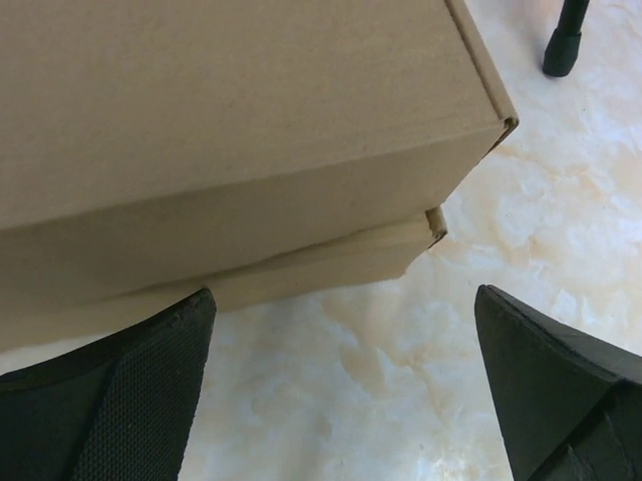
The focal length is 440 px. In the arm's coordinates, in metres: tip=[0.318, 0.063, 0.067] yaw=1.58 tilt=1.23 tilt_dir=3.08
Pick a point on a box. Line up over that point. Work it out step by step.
Box: pixel (167, 120)
Going straight down, the gripper lands at: (322, 321)
Error right in the picture ≈ -0.054 m
Error up in the picture ≈ 0.027 m
Picture right, in the arm's axes = (cos(yaw), sin(yaw)) = (cos(1.58), sin(1.58)) = (-0.009, 1.000)
Picture up, in the arm's axes = (-sin(yaw), cos(yaw)) = (-1.000, -0.009)
Move = error right · picture right + error up · picture up = -0.054 · (-0.009, 1.000) + 0.027 · (-1.000, -0.009) = (-0.027, -0.054) m
Goal = tip + move = (0.318, 0.063) + (-0.027, -0.054) = (0.291, 0.009) m
Length of the move = √((-0.027)² + (-0.054)²) = 0.060 m
Already lined up (within 0.02 m)? 0.060 ≥ 0.02, so no
